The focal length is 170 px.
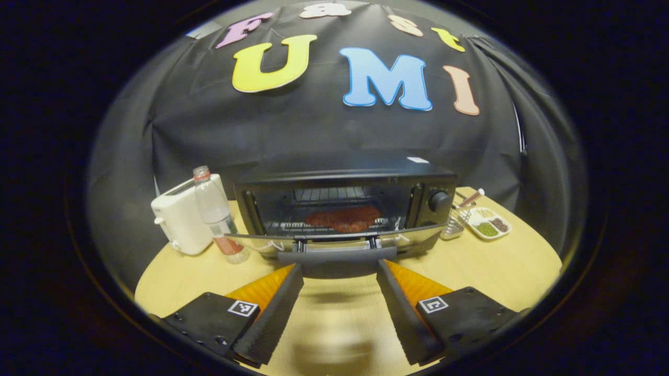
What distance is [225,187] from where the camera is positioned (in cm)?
58.3

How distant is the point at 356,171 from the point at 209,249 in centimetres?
44.8

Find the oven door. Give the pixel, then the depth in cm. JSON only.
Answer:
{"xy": [337, 243], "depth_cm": 15.0}

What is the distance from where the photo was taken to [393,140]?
55.7cm

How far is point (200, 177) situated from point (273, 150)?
34.6 centimetres

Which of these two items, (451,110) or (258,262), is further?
(451,110)

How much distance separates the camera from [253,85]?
430 millimetres

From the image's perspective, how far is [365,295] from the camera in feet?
0.768

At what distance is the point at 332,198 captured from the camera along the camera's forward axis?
501mm

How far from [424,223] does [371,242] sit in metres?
0.171

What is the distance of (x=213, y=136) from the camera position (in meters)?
0.488

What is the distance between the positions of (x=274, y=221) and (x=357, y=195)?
0.868 ft

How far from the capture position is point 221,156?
20.67 inches

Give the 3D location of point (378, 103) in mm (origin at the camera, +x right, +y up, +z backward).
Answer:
(154, 356, -505)

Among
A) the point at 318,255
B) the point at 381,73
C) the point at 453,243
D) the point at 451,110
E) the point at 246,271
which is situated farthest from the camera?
the point at 451,110

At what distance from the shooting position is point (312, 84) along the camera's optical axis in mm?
465

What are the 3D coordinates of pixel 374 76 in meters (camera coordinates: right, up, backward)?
(0.146, 0.478, -0.464)

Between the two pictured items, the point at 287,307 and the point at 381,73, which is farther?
the point at 381,73
